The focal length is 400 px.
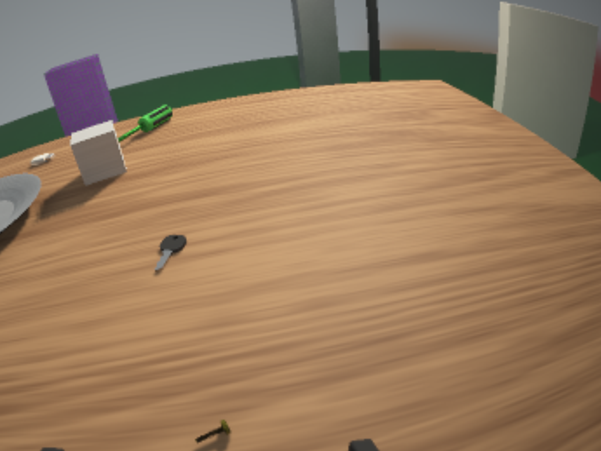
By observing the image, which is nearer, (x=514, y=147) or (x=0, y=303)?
(x=0, y=303)

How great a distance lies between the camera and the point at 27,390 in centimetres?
17.3

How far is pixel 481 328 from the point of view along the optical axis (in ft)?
0.696

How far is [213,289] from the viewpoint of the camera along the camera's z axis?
241mm

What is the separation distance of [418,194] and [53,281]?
0.975 feet

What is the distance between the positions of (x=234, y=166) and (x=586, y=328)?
32.2 cm

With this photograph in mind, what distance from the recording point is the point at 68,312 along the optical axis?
8.88 inches

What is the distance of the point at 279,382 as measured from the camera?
185 millimetres

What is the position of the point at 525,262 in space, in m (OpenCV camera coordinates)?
(0.162, 0.018, 0.260)

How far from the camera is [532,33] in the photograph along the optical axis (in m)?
1.765

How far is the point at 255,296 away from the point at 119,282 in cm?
9.5

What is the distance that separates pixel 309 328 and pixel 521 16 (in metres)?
2.211

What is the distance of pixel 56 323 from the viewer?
21.8 centimetres

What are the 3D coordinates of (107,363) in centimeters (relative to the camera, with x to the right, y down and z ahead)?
(-10.5, 7.4, 19.3)

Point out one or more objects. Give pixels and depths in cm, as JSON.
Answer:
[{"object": "key", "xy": [169, 248], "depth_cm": 27.3}, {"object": "bolt", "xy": [216, 430], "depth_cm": 15.8}, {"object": "screwdriver", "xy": [150, 121], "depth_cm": 48.3}, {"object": "block", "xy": [98, 152], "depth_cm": 37.0}]

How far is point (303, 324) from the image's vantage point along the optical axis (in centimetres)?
21.7
